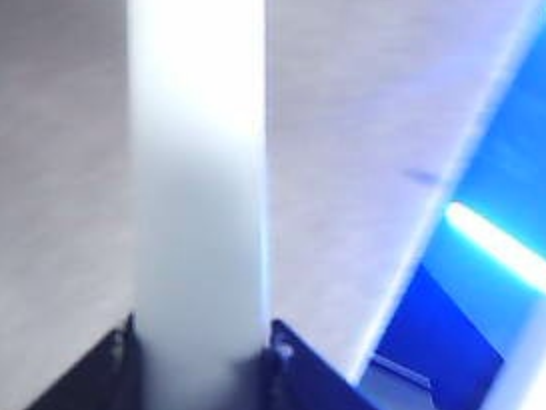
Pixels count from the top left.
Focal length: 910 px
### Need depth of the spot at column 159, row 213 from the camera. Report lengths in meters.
0.115 m

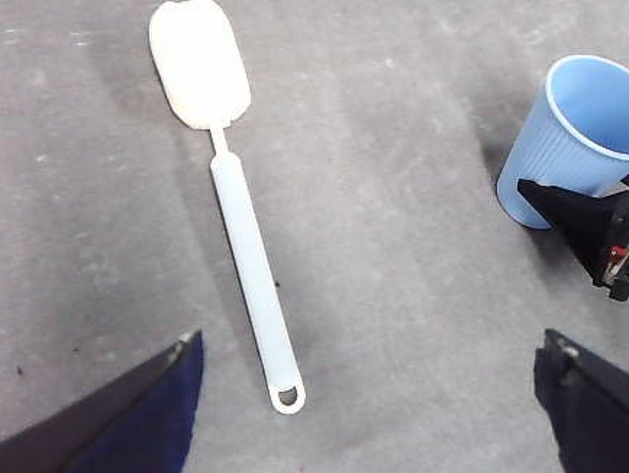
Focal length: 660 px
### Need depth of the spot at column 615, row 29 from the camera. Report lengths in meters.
0.614 m

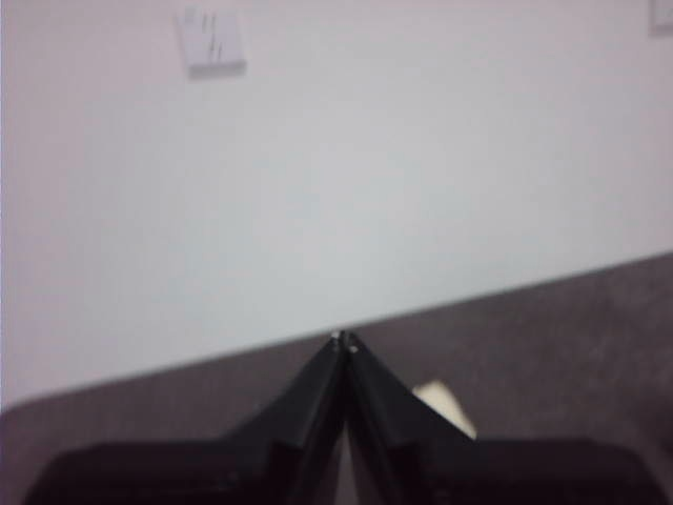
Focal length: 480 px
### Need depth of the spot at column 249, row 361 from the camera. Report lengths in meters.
0.794 m

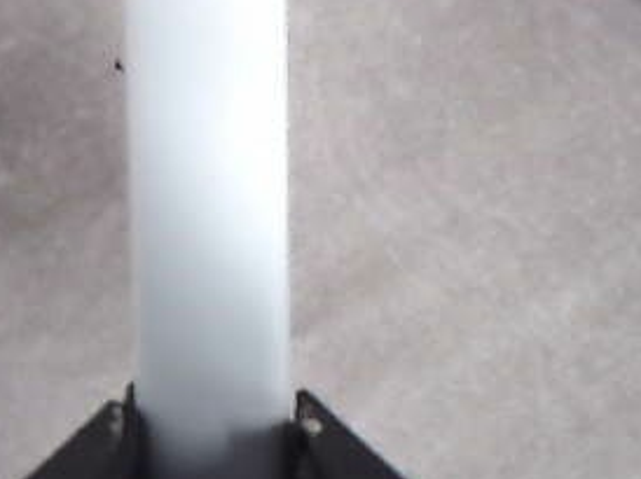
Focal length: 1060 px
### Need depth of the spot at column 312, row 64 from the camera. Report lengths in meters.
0.362 m

